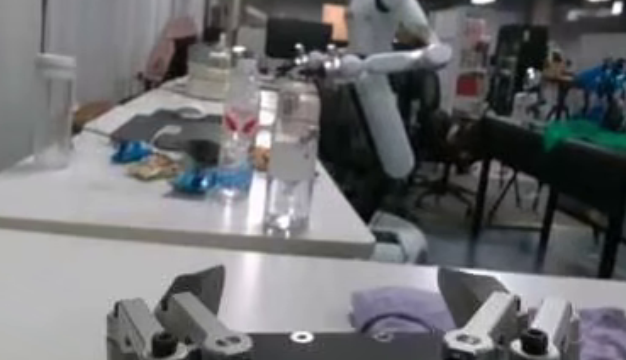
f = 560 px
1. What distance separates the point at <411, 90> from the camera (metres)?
4.103 metres
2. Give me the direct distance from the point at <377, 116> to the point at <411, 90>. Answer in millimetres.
1824 millimetres
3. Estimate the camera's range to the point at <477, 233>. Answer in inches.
139.8 inches
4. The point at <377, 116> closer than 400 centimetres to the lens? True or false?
true
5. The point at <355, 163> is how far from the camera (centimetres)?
324.0 centimetres
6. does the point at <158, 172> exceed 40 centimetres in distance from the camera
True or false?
true
